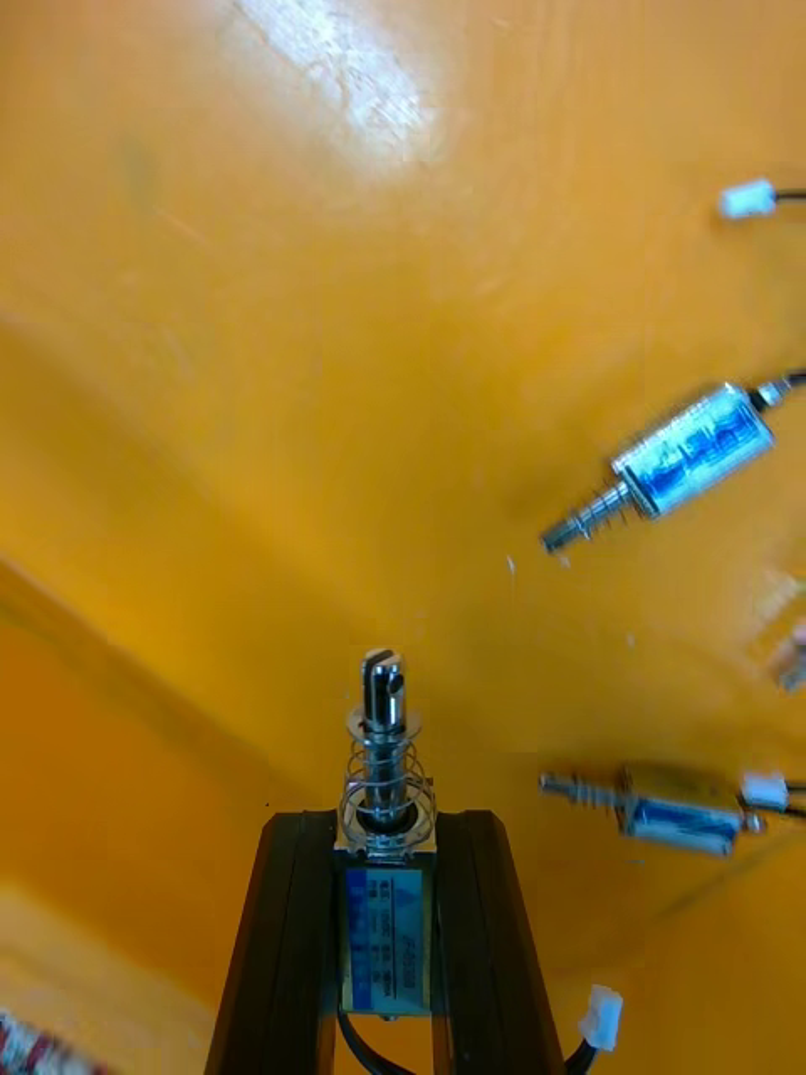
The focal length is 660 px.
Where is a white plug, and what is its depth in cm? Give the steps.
Location: (759, 195)
Edge pixels: (720, 203), (774, 195)
Apparent size = sqrt((774 - 720)**2 + (203 - 195)**2) = 55 px
Real size ~ 1.0 cm
Distance from the camera = focal length * real size / apparent size = 660 * 1.0 / 55 = 12.0 cm
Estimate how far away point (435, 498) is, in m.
0.161
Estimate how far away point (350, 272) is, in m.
0.144
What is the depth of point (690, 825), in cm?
17.8
